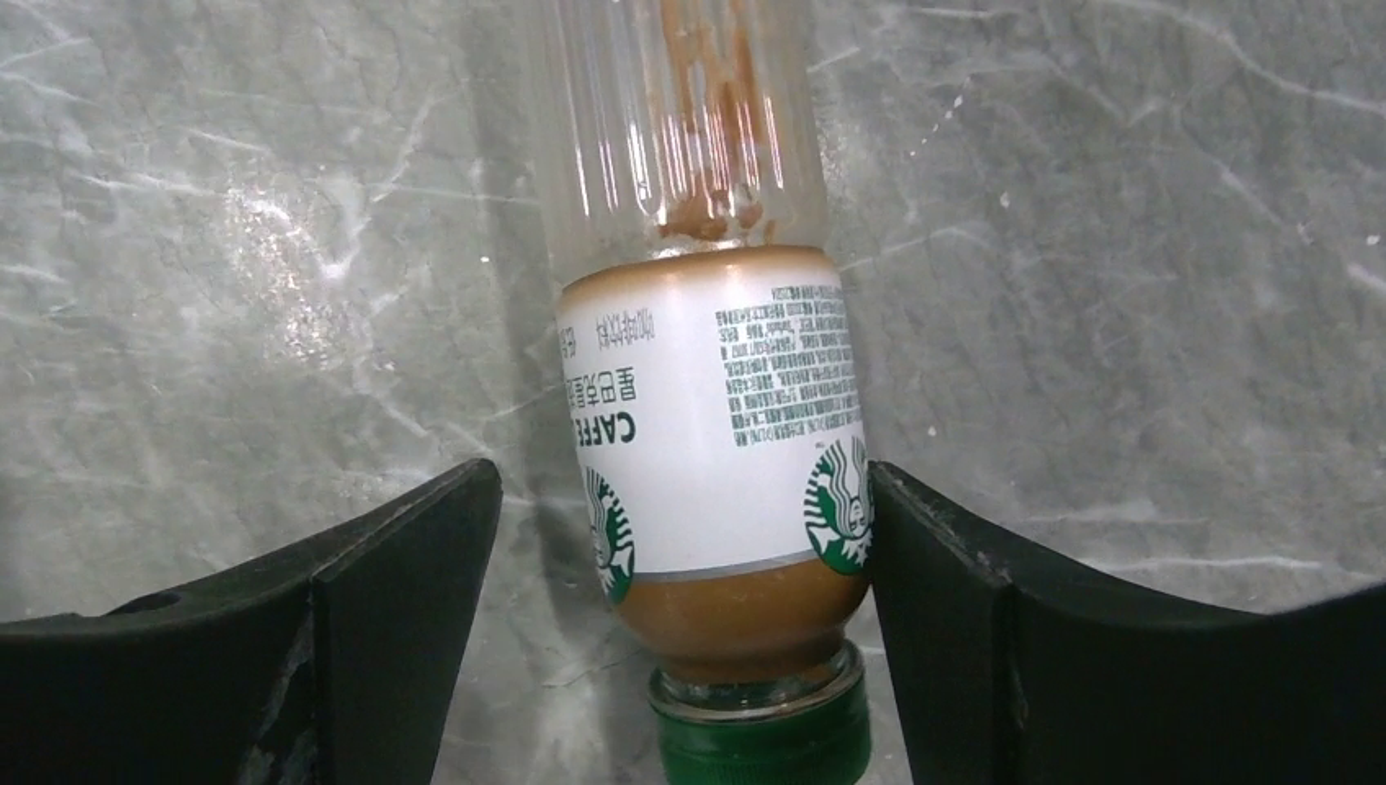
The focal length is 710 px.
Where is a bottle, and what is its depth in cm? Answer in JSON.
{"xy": [705, 344], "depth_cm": 10.8}
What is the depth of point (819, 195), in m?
0.162
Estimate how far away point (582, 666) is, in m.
0.156
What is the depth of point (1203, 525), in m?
0.177
